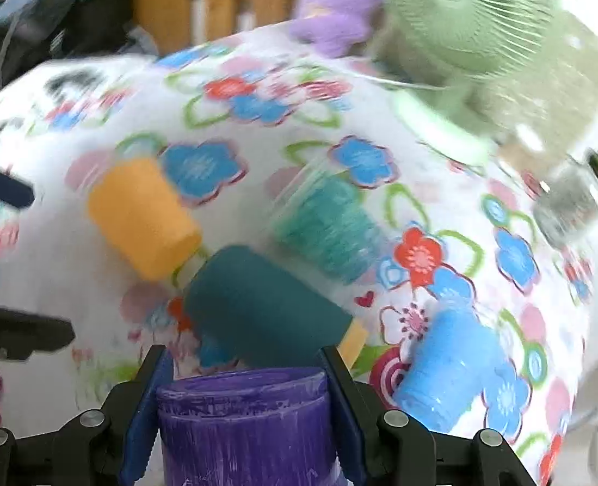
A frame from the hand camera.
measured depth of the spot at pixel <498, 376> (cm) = 26.0
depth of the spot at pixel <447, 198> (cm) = 36.5
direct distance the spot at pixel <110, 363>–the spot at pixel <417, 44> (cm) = 45.1
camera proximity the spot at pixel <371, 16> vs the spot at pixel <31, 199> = spot at pixel <31, 199>
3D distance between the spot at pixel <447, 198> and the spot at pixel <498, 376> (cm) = 20.3
